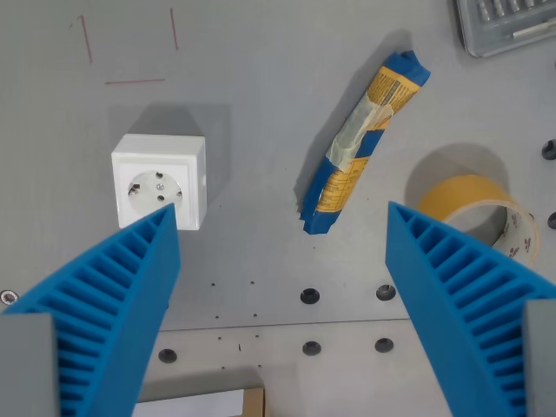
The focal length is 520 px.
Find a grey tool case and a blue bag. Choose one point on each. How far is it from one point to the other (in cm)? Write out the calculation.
Grey tool case: pixel (507, 26), depth ≈ 37.6 cm
Blue bag: pixel (360, 143), depth ≈ 39.5 cm
Gap in the image plane ≈ 12.9 cm
Depth gap = 39.5 - 37.6 = 1.9 cm
Straight-line distance = √(gap in the image plane² + depth gap²) = √(12.9² + 1.9²) = 13.0 cm
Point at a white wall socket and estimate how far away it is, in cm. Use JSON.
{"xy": [159, 180], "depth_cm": 40.3}
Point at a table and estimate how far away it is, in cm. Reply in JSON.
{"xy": [261, 104], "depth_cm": 41.3}
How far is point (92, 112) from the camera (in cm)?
41.4
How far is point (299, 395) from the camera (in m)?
0.545
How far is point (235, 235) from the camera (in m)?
0.463
